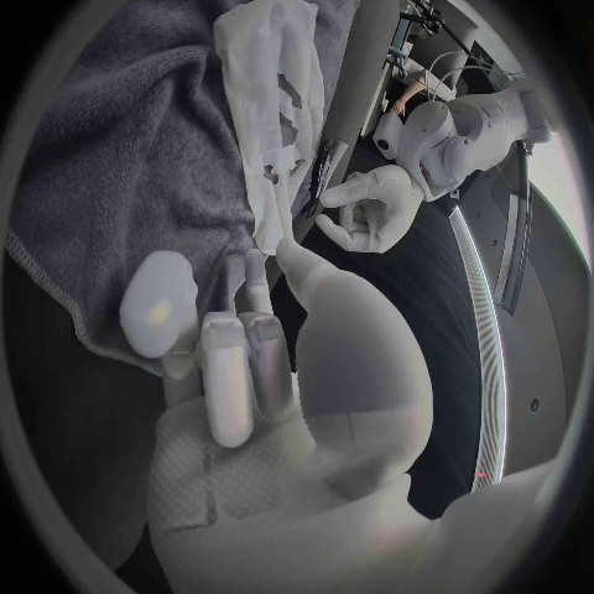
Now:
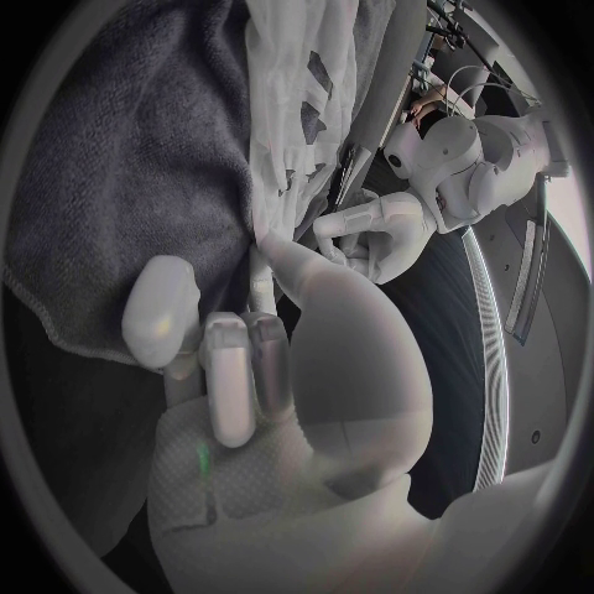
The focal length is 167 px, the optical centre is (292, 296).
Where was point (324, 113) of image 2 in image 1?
[295, 120]
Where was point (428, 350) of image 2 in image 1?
[423, 331]
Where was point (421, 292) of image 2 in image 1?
[412, 275]
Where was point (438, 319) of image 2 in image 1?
[431, 300]
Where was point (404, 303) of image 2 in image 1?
[395, 288]
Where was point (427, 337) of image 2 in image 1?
[421, 318]
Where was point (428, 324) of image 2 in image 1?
[421, 306]
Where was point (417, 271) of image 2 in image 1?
[407, 255]
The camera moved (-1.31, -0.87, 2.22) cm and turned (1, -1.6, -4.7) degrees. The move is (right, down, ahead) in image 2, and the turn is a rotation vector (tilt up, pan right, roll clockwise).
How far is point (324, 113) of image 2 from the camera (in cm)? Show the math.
Match in image 1: (295, 120)
Lens distortion: too large to triangulate
Depth by eye ≈ 10.9 cm
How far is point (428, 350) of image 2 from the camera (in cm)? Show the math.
Match in image 1: (423, 331)
Lens distortion: too large to triangulate
Depth by eye ≈ 87.4 cm
